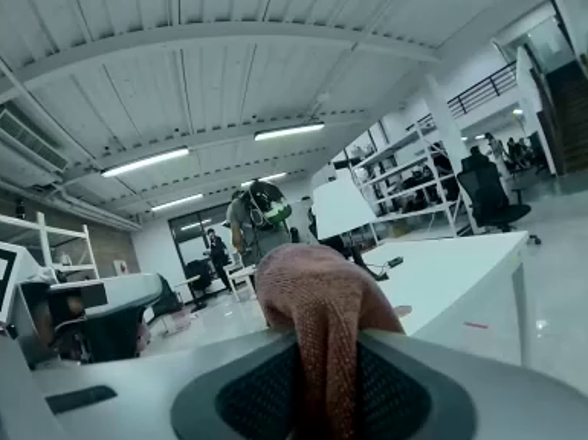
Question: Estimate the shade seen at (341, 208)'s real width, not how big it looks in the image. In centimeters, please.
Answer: Approximately 17.0 centimeters.

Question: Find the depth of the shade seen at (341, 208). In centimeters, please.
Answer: Somewhere near 74.8 centimeters.

